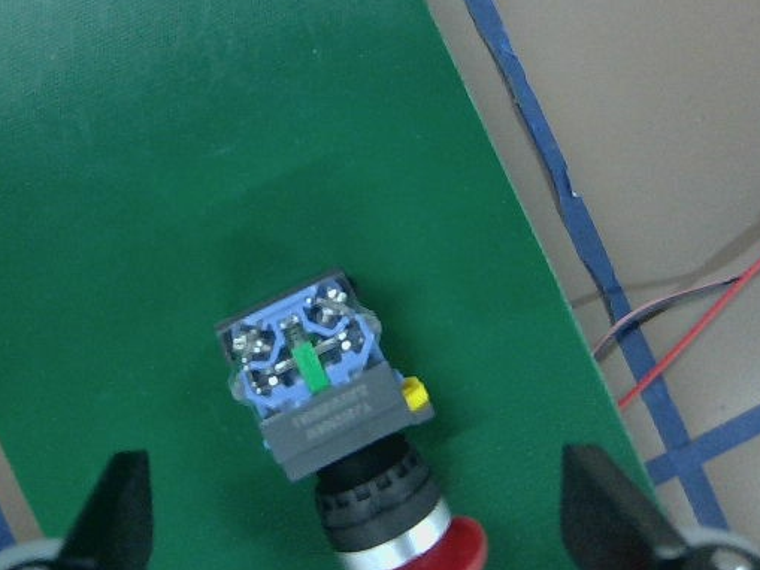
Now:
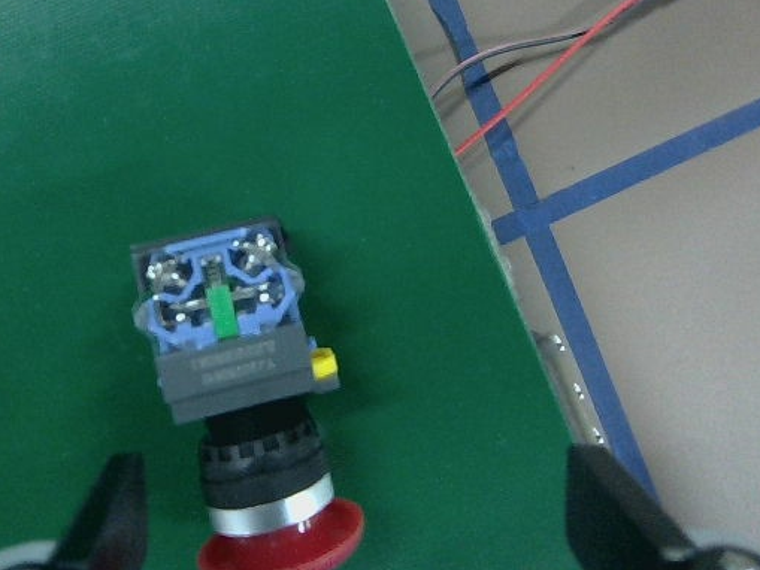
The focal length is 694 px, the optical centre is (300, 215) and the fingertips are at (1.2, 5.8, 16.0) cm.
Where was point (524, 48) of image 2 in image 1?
[673, 295]
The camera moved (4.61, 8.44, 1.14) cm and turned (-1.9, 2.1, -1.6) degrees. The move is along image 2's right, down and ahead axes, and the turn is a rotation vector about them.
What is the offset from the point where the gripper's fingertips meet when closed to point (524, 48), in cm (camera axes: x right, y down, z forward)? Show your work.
Match in image 1: (673, 295)
Lens distortion: small
Without the rotation = (673, 295) rotated by (1.9, -2.1, 1.6) degrees = (638, 280)
Disparity in y = 280 − 48 = 232 px
Pixels from centre = 280 − 215 = 65 px
Depth = (focal length × move down − pixels from centre × move ahead) / disparity = (694 × 8.44 − 65 × 1.14) / 232 = (5857.36 − 74.1) / 232 = 5783.26 / 232 = 24.9 cm
Right of the camera = (x − centre x) × depth / focal length = (524 − 300) × 24.9 / 694 = 8.0 cm
Down from the camera = (y − centre y) × depth / focal length = (48 − 215) × 24.9 / 694 = -6.0 cm
From the fingertips = (right, down, depth) − fingertips = (8.0, -6.0, 24.9) − (1.2, 5.8, 16.0) = (6.8, -11.8, 8.9) cm
Between the fingers? no
